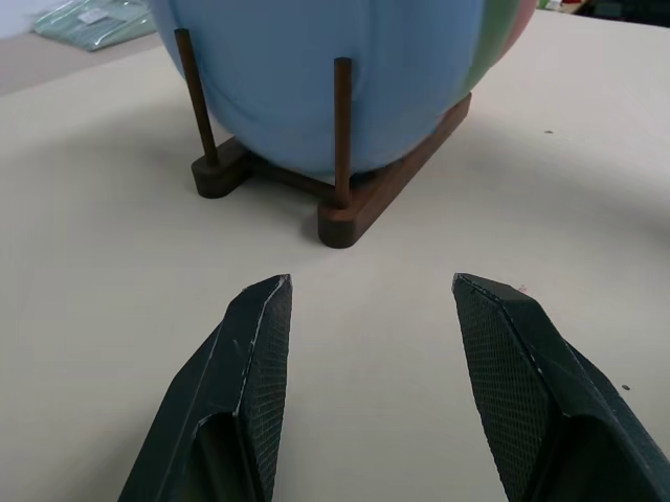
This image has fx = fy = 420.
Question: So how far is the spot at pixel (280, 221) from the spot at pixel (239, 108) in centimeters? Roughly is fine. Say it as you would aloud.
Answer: Seven centimetres

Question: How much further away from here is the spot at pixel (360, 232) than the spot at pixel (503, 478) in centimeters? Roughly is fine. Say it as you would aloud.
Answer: Fifteen centimetres

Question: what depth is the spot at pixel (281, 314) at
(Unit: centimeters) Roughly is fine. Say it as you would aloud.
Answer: Nine centimetres

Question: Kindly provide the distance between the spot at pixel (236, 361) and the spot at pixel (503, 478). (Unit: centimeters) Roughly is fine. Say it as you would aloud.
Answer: Five centimetres

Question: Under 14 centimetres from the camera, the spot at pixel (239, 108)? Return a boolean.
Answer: False

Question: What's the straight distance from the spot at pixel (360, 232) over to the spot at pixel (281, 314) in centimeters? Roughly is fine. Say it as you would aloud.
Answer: Fourteen centimetres

